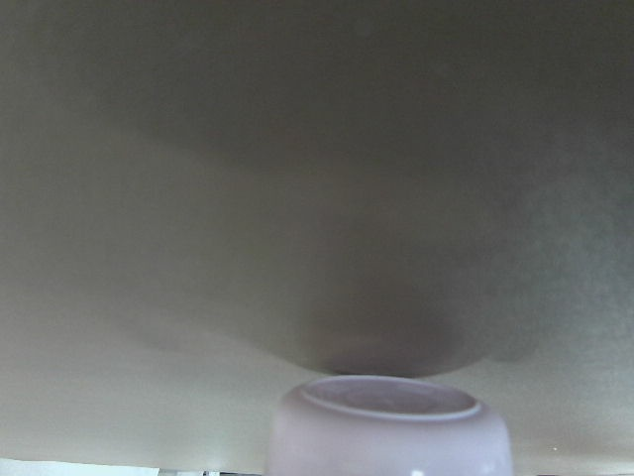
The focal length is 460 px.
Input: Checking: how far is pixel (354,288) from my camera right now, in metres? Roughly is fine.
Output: ~0.09 metres
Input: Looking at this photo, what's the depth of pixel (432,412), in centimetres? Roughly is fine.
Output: ~10 centimetres
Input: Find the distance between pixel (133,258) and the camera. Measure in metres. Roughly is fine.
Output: ~0.08 metres
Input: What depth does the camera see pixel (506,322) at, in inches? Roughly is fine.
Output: ~4 inches
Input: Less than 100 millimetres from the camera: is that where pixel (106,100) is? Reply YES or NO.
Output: YES
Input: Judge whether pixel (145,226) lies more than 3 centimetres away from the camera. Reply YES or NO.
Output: YES
